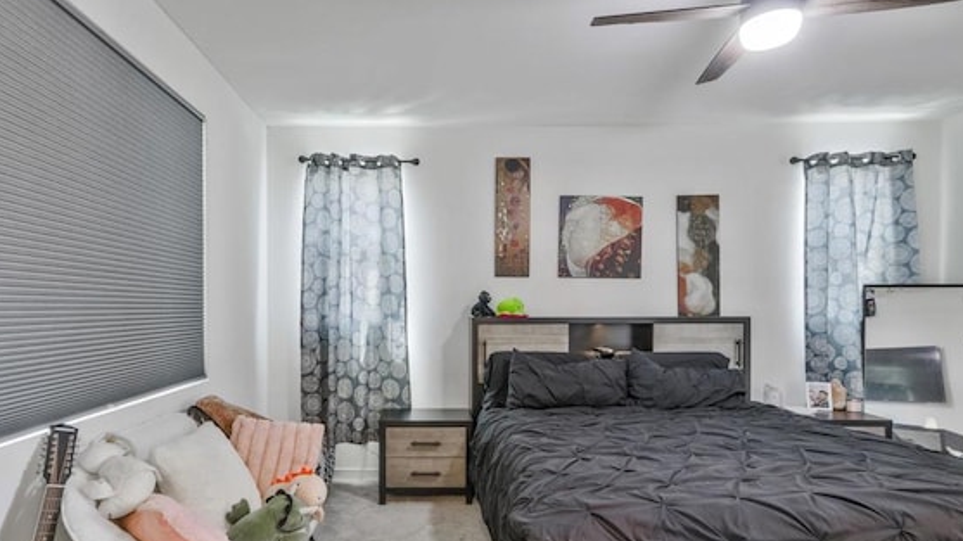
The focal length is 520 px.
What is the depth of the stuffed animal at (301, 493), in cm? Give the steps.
Opposite edges: (267, 490), (324, 514)
Actual span: about 26.5 cm
Span in pixels = sqrt((324 - 267)^2 + (514 - 490)^2) = 62 px
Depth = focal length * actual span / span in pixels = 520 * 26.5 / 62 = 222.3 cm
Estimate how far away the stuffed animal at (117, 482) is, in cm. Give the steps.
Opposite edges: (87, 445), (143, 503)
Actual span: about 25.1 cm
Span in pixels = sqrt((143 - 87)^2 + (503 - 445)^2) = 81 px
Depth = focal length * actual span / span in pixels = 520 * 25.1 / 81 = 161.1 cm
